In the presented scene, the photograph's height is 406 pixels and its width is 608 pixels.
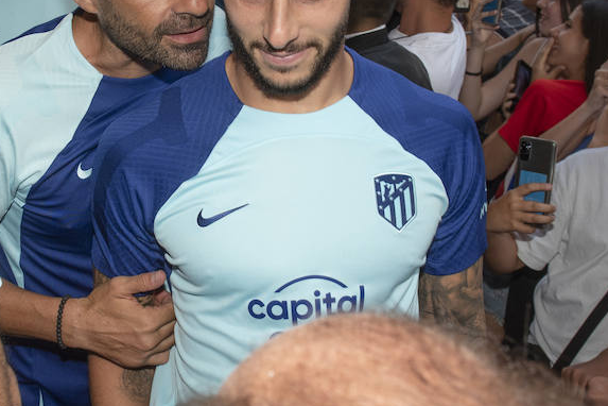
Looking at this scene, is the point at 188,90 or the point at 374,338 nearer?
the point at 374,338

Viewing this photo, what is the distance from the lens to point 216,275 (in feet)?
6.54

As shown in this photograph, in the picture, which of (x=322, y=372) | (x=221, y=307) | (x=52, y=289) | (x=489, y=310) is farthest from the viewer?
(x=489, y=310)

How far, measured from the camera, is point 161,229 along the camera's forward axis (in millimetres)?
2045

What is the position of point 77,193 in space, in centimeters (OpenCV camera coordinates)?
(-66, -3, 257)

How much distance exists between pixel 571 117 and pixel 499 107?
1.82 m

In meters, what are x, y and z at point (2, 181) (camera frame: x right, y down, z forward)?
(-0.88, -0.06, 2.52)

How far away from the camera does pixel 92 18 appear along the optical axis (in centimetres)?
277

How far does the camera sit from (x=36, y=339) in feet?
8.51

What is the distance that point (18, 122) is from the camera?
2.53 m

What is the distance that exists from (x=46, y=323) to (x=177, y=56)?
2.81 feet

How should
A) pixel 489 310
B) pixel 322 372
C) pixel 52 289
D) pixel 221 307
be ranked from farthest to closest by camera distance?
pixel 489 310 → pixel 52 289 → pixel 221 307 → pixel 322 372

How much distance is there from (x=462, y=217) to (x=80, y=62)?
4.07 feet

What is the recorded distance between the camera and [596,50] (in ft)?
14.4

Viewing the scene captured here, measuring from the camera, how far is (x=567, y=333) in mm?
3395

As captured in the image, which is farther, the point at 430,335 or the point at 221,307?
the point at 221,307

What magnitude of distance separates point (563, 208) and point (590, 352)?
0.52 meters

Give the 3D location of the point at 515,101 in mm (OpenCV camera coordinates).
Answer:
(1321, -649, 5876)

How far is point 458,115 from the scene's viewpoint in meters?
2.28

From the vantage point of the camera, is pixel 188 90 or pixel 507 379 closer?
pixel 507 379

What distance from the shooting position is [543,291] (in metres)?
3.52

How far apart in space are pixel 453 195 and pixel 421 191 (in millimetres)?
138

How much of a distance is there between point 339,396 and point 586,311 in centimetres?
285
